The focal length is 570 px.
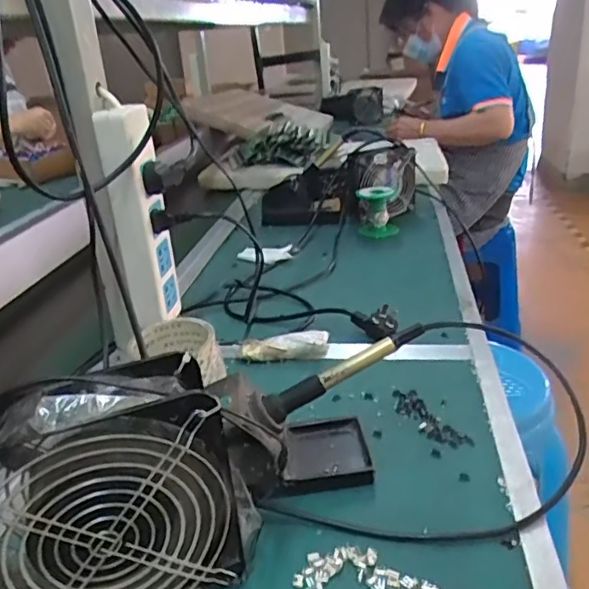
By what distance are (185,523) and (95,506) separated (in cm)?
5.3

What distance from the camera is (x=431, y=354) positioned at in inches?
23.76

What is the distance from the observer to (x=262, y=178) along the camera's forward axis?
1328 mm

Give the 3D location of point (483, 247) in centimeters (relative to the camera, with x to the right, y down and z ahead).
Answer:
(58.2, -14.5, 175.5)

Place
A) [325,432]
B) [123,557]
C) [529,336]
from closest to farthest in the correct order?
1. [123,557]
2. [325,432]
3. [529,336]

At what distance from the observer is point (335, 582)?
1.184 feet

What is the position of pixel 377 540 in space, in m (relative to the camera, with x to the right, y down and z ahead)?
(0.056, 0.167, 0.388)

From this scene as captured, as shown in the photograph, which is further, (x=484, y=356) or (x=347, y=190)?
(x=347, y=190)

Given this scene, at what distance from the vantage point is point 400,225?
1.004 metres

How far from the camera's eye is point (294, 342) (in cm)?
60.9

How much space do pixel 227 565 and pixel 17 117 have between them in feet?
6.190

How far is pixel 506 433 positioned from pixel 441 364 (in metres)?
0.131

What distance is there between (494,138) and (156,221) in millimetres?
1332

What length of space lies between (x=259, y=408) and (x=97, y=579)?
15.6cm

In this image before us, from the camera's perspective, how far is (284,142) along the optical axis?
56.15 inches

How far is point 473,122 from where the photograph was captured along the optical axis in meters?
1.562

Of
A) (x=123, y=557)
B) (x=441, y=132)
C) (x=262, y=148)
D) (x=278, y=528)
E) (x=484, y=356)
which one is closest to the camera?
(x=123, y=557)

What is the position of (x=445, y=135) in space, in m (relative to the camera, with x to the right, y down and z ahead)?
(0.438, -0.460, 1.656)

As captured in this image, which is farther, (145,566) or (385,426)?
(385,426)

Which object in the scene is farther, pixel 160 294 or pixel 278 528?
pixel 160 294

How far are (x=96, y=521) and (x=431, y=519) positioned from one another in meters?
0.223

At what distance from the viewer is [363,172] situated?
103.8 cm

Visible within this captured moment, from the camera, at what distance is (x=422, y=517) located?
397mm
